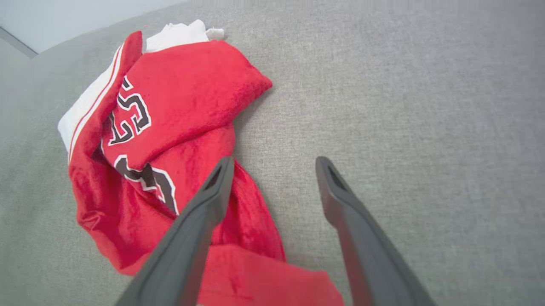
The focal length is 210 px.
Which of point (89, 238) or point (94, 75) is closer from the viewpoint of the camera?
point (89, 238)

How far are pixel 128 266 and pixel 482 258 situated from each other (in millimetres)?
240

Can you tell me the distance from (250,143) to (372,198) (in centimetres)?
10.6

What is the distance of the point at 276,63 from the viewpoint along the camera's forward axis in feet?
0.71

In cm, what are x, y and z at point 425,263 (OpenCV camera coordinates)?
(10.0, 7.3, 12.9)

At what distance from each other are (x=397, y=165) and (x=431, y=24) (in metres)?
0.16

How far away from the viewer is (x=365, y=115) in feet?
0.56

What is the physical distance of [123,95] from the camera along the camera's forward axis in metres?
0.18

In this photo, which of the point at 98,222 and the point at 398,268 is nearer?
the point at 398,268

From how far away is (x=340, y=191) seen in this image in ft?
0.27

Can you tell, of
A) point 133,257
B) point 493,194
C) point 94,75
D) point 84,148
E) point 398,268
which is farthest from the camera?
point 94,75

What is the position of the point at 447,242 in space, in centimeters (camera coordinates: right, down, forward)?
(11.5, 6.0, 13.0)

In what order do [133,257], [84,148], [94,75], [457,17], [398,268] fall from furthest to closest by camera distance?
[94,75]
[457,17]
[84,148]
[133,257]
[398,268]

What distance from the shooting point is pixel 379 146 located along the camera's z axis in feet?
0.52

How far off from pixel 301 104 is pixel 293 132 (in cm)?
2.9

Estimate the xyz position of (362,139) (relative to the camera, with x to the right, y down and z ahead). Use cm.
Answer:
(7.2, -0.9, 16.4)

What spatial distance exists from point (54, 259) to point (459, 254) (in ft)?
1.15

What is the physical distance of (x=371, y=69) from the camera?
7.39 inches

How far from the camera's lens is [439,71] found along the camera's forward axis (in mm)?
173

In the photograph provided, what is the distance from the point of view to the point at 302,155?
6.65 inches

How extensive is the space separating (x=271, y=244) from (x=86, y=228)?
0.15 m

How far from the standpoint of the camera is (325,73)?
197 millimetres

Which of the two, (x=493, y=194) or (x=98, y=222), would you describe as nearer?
(x=493, y=194)
